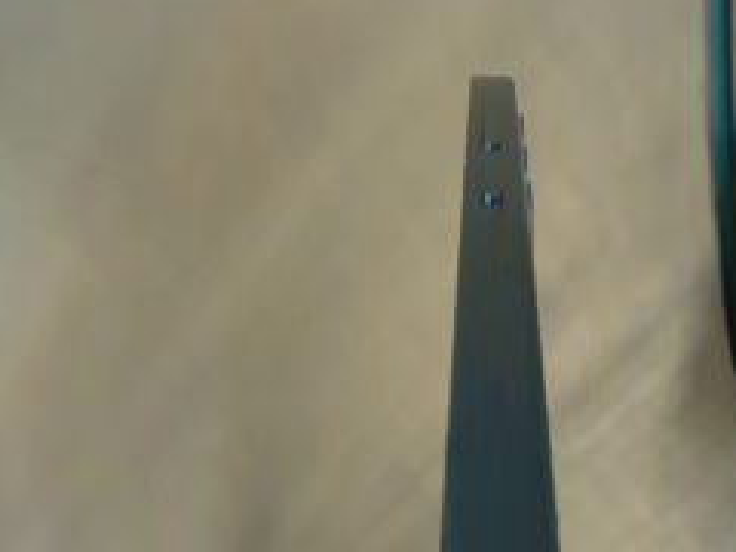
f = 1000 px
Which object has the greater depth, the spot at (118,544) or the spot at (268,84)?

spot at (118,544)

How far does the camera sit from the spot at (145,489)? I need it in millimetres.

497

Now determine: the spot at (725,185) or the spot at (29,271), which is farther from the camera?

spot at (29,271)

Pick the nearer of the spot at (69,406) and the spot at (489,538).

spot at (489,538)

